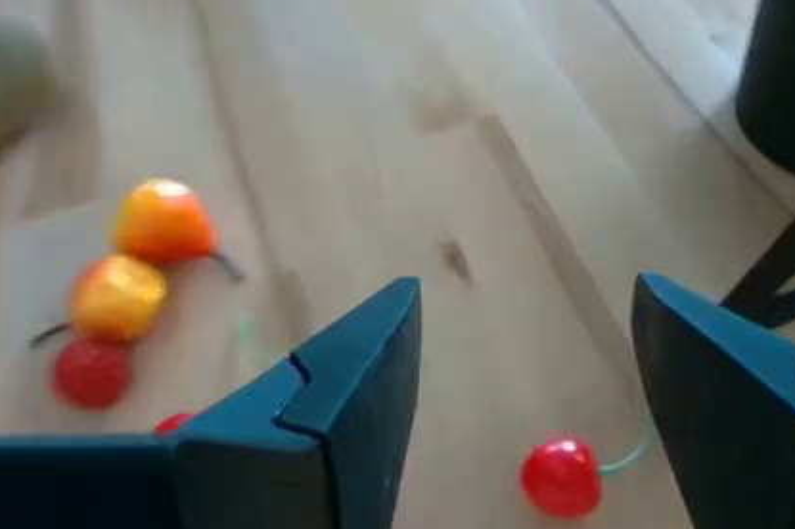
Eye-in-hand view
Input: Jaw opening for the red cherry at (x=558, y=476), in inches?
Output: The red cherry at (x=558, y=476): about 1.0 inches.
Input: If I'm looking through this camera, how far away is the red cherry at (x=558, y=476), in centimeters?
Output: Its depth is about 19.2 centimeters.
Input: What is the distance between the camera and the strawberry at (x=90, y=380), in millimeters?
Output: It's about 209 millimeters away.
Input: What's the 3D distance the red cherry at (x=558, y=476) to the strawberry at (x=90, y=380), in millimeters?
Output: Estimated: 158 millimeters.
